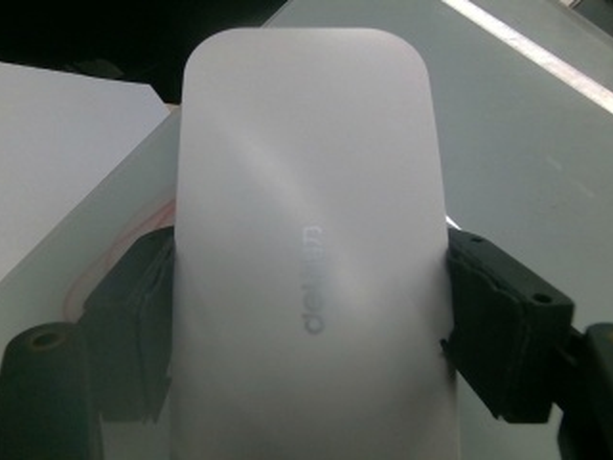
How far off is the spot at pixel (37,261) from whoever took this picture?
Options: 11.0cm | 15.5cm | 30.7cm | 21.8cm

15.5cm

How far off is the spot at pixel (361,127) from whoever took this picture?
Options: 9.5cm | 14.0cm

9.5cm

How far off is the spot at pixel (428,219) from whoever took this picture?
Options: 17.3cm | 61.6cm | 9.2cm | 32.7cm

9.2cm

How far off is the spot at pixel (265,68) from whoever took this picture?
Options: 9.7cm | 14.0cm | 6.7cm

9.7cm

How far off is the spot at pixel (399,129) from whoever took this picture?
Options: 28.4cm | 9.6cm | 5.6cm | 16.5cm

9.6cm

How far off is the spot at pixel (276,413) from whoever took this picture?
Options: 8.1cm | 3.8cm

8.1cm

